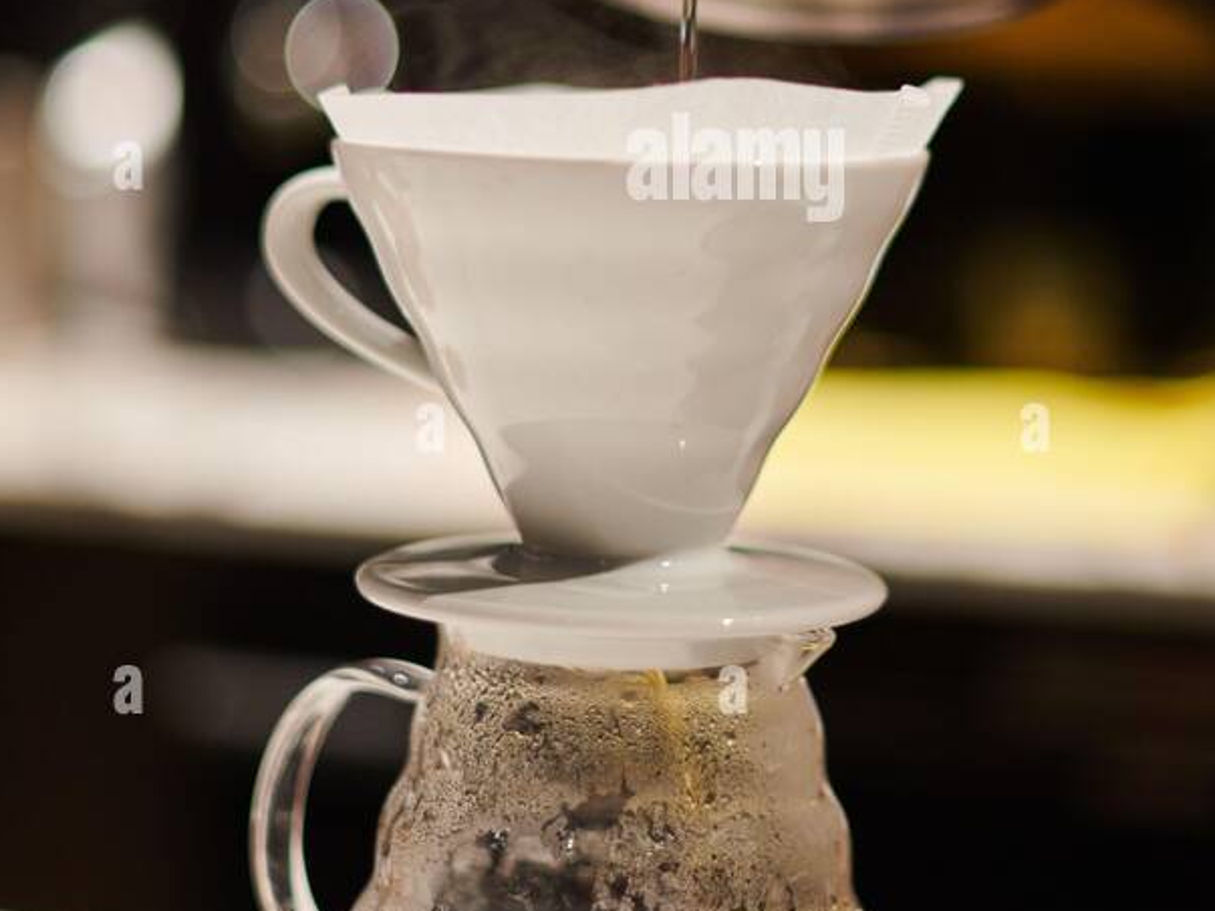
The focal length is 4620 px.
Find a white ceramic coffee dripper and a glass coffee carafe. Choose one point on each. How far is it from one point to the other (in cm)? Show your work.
White ceramic coffee dripper: pixel (611, 281), depth ≈ 88.2 cm
Glass coffee carafe: pixel (595, 877), depth ≈ 89.5 cm
Offset across the image ≈ 11.6 cm
Depth offset = 89.5 - 88.2 = 1.3 cm
Distance = √(offset across the image² + depth offset²) = √(11.6² + 1.3²) = 11.7 cm
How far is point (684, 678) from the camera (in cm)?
90.0
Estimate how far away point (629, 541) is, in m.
0.92
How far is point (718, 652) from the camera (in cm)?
88.4
